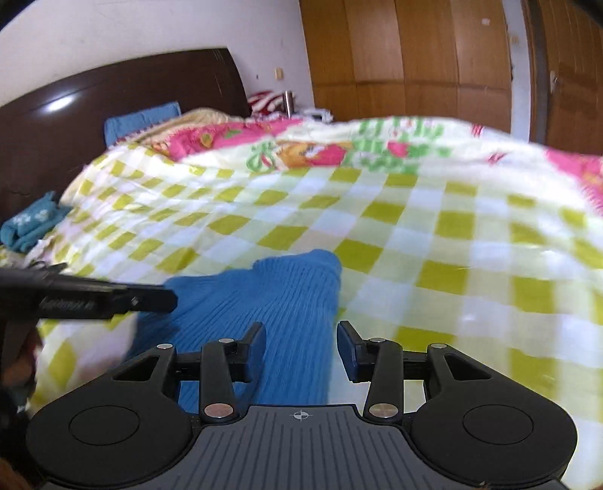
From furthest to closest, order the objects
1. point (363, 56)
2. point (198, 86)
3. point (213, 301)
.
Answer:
1. point (363, 56)
2. point (198, 86)
3. point (213, 301)

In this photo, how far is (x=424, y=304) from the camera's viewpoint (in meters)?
0.26

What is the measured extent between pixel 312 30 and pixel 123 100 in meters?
1.80

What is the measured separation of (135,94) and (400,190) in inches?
48.36

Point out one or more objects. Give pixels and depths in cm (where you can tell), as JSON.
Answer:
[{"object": "sweater", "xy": [271, 298], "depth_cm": 23.2}, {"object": "dark headboard", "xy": [113, 102], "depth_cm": 87.5}, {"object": "teal cloth", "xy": [30, 222]}]

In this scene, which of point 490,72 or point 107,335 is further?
point 490,72

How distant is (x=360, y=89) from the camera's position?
196.5 cm

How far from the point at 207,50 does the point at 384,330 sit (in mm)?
1714

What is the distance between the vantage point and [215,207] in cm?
52.8

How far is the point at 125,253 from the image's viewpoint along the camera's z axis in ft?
1.45

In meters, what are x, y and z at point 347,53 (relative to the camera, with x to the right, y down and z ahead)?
(0.365, -1.694, 1.814)

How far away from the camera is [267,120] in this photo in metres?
1.40

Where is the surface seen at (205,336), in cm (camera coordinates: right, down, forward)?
(-8.1, 6.3, 22.0)

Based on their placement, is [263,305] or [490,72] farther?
[490,72]

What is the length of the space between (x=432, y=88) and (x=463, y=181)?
1800mm

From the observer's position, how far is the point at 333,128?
3.013 feet

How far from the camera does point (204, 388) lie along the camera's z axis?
2.57 inches

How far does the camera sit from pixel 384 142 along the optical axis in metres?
0.73
